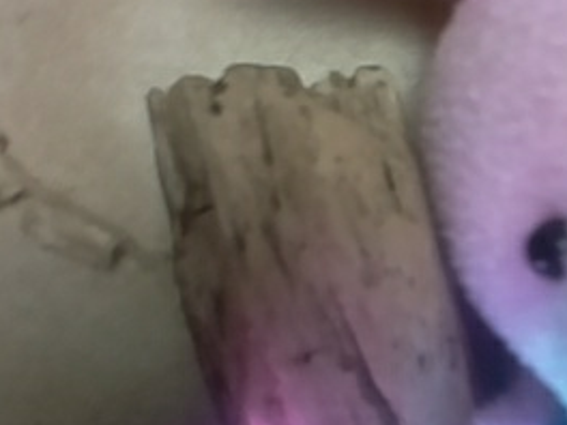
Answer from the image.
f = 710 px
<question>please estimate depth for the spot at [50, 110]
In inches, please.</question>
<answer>Approximately 2.1 in</answer>
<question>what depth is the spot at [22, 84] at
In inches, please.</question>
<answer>Approximately 2.1 in</answer>
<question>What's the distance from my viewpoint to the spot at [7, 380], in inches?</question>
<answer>Approximately 2.1 in</answer>
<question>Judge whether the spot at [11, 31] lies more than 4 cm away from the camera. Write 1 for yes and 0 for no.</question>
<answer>1</answer>
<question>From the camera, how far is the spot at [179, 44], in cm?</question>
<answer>Approximately 5.3 cm</answer>
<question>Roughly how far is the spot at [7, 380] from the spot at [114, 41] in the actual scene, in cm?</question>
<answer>Approximately 2.6 cm</answer>
